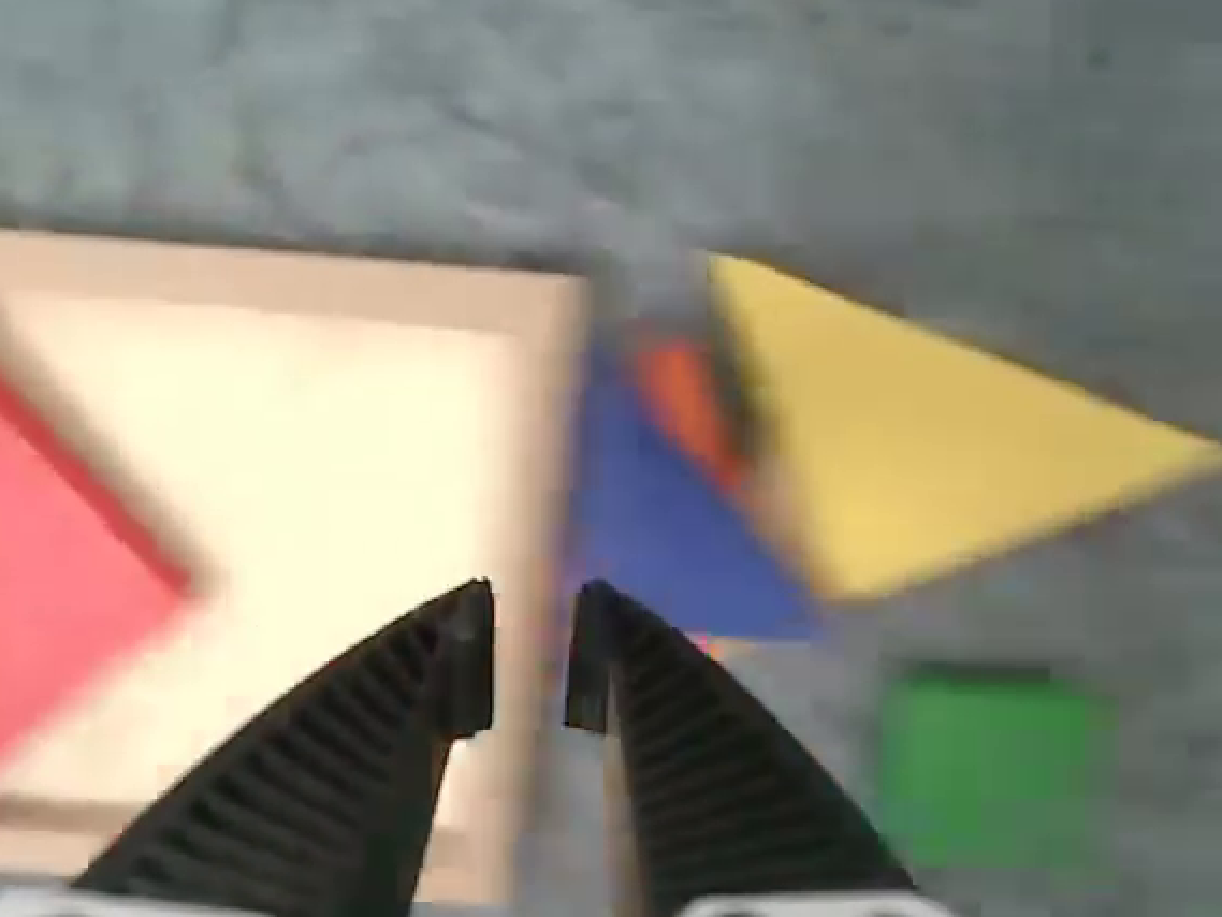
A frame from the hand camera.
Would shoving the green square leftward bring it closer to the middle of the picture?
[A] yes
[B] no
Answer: [A] yes
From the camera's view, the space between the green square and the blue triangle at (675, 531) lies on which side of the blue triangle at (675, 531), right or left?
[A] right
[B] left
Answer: [A] right
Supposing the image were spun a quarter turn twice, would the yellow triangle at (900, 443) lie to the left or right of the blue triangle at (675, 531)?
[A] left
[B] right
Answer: [A] left
